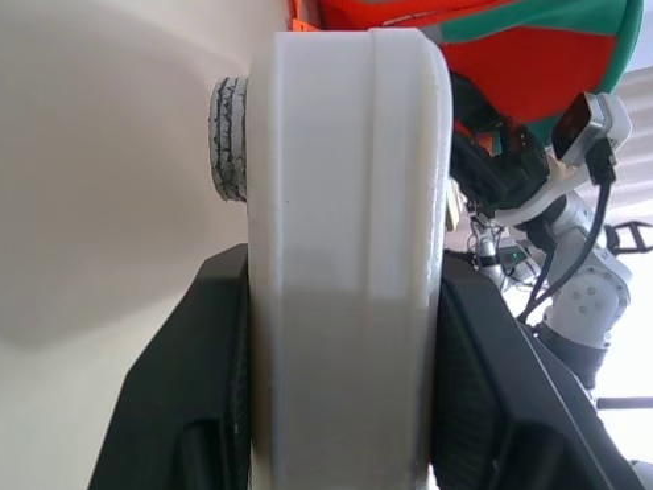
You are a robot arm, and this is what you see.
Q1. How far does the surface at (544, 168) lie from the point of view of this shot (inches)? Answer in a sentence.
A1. In camera coordinates, the surface at (544, 168) has a depth of 14 in.

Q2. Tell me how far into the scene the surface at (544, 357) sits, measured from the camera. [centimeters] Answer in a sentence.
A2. The surface at (544, 357) sits 7 cm from the camera.

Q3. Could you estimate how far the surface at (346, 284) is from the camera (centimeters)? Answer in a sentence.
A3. The z-distance from the camera to the surface at (346, 284) is 7 cm.

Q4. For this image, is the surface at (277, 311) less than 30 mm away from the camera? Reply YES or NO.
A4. NO.

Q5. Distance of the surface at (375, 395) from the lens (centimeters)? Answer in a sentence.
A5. The distance between the lens and the surface at (375, 395) is 7 cm.

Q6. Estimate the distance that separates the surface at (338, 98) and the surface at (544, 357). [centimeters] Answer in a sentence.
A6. As the crow flies, the surface at (338, 98) to the surface at (544, 357) is 4 cm.

